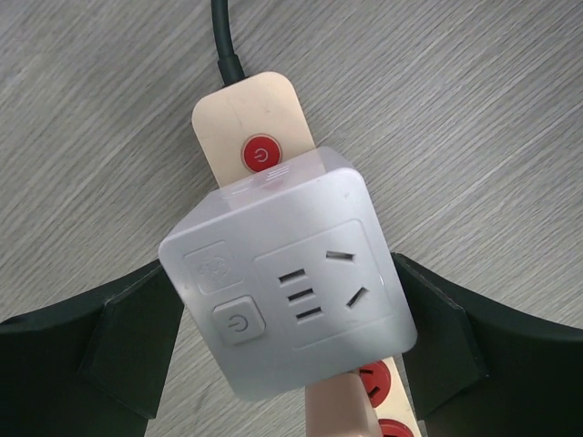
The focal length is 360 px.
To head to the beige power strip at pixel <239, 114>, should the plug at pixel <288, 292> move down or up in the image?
up
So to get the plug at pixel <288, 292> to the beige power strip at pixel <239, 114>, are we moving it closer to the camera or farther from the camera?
farther
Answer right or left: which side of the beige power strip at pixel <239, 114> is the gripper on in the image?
right
